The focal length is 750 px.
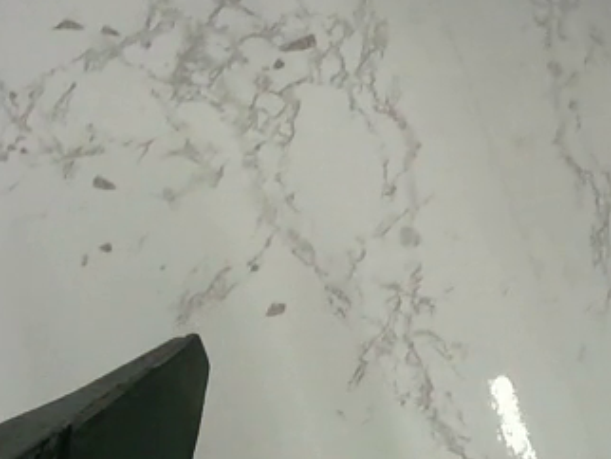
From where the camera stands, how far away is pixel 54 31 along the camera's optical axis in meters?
0.410

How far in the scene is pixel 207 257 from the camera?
386 mm

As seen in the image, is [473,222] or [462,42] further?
[462,42]

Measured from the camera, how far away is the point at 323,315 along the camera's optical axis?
1.288 feet

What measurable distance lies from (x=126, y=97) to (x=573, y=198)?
0.933ft

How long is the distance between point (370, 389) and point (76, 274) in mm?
154

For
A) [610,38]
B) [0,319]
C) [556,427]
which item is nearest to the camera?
[0,319]

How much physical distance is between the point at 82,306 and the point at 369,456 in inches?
6.09

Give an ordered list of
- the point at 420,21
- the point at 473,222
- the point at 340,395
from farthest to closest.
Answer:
1. the point at 420,21
2. the point at 473,222
3. the point at 340,395

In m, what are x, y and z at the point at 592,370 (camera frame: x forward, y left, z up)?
(0.431, -0.175, -0.086)

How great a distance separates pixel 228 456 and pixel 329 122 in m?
0.197

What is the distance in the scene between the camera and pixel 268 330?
1.249ft

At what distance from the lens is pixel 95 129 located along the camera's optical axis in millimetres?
395

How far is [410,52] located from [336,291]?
17.7 cm

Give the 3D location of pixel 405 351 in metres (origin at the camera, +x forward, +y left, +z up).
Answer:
(0.399, -0.054, -0.067)

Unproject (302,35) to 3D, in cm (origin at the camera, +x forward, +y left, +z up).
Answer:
(46.0, 0.0, 11.7)

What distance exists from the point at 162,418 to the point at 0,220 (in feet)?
0.864

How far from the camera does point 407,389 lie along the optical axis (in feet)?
1.281

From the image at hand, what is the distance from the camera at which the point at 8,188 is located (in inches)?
14.57

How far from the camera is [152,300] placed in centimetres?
36.9

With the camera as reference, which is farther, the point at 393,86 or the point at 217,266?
the point at 393,86

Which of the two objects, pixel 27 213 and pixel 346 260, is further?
pixel 346 260

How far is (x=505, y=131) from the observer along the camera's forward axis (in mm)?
483
